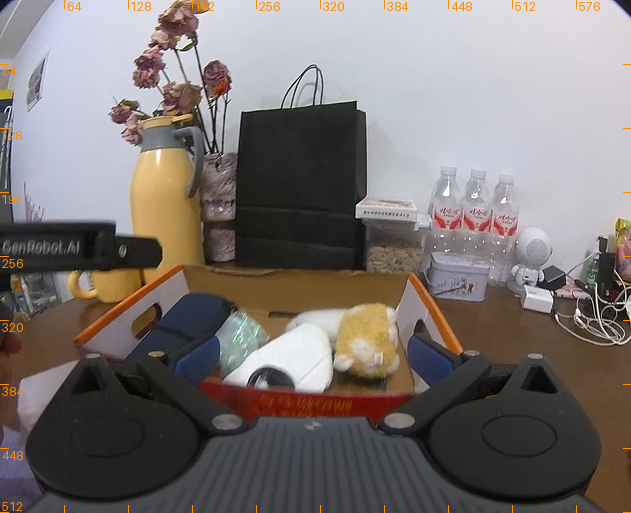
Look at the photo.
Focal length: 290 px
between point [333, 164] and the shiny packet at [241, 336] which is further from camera point [333, 164]
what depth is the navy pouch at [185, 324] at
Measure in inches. 10.3
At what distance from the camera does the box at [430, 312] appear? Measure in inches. 11.1
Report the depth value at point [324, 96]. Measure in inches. 22.2
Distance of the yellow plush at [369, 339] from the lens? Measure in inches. 9.4
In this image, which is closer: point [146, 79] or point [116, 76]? point [146, 79]
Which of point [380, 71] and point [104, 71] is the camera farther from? point [104, 71]
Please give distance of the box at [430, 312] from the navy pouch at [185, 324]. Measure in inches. 9.6
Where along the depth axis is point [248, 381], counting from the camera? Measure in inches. 9.1
